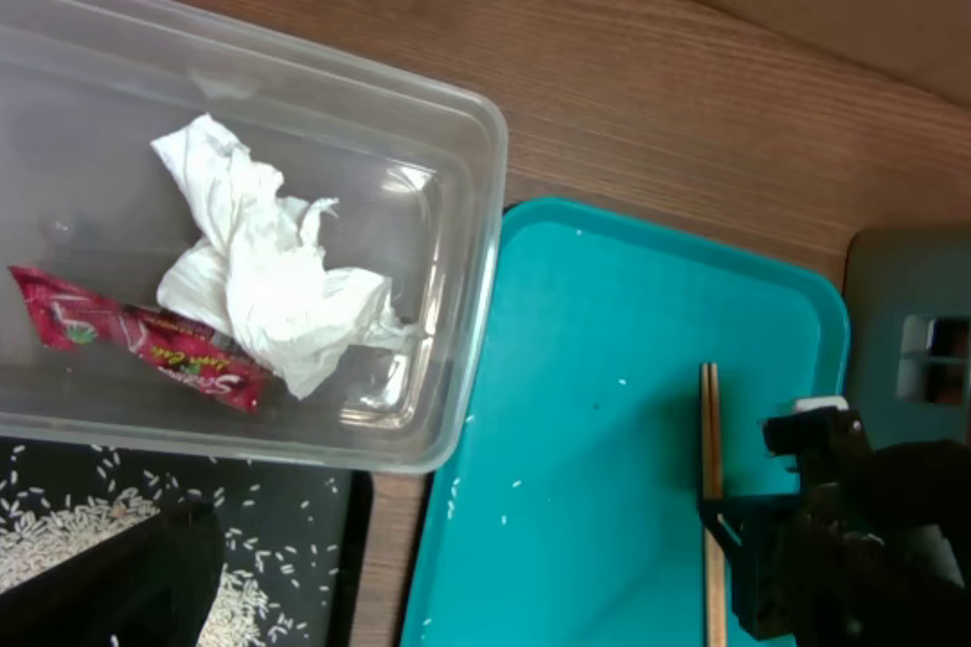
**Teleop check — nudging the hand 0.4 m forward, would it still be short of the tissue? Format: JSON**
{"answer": false}

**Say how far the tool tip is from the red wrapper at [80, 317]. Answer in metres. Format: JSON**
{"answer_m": 0.303}

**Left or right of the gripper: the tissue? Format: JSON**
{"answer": "left"}

